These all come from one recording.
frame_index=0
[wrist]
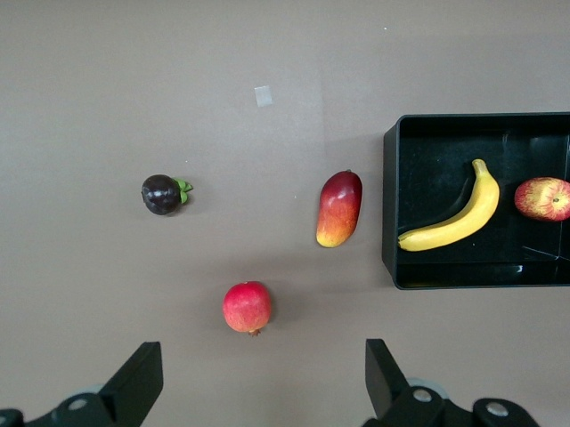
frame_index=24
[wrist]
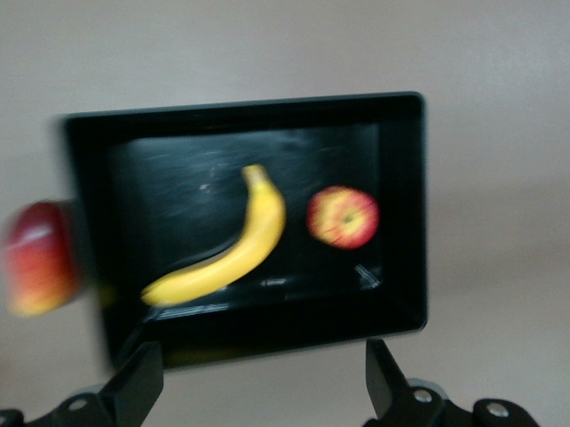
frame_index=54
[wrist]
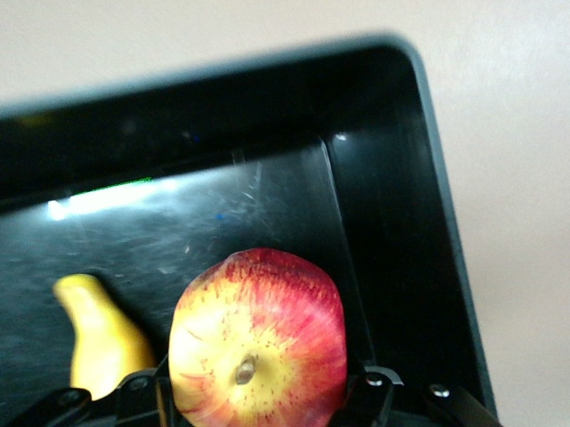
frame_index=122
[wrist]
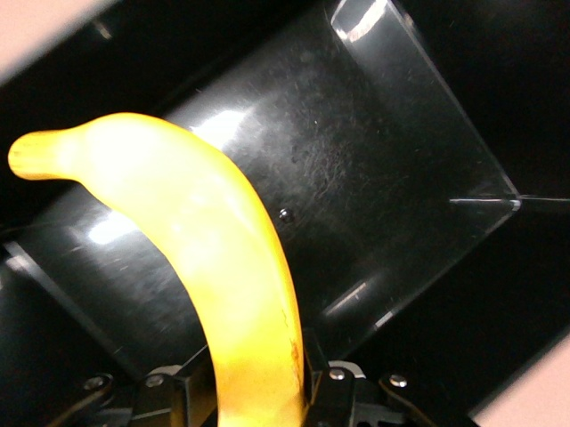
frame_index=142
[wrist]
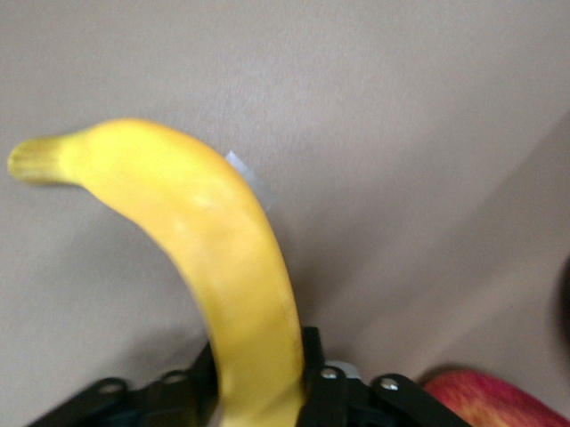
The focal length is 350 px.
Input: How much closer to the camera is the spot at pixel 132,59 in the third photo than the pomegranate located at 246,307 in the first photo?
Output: 13.2 inches
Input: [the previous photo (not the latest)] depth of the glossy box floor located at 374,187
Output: 9.8 inches
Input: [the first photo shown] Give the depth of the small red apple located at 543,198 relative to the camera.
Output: 20.1 inches
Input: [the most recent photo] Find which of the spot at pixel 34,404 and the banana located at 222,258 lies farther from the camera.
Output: The spot at pixel 34,404
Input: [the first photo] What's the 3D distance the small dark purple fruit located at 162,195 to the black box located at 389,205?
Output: 13.5 inches
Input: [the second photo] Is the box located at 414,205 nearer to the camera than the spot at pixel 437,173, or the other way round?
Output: The box located at 414,205
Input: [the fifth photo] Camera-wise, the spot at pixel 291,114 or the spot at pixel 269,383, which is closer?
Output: The spot at pixel 269,383
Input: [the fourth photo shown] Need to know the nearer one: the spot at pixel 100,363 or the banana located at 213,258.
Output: The banana located at 213,258
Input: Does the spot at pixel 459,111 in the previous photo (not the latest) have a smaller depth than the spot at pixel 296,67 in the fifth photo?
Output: No
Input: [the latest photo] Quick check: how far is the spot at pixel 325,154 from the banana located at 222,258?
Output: 2.7 inches
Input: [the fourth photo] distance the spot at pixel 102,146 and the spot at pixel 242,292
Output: 2.3 inches
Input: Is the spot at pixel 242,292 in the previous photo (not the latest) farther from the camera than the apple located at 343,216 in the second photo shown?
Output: No
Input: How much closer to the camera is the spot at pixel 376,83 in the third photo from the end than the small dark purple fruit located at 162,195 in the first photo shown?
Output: 15.2 inches
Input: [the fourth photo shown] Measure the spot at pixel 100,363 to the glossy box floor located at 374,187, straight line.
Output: 8.5 inches
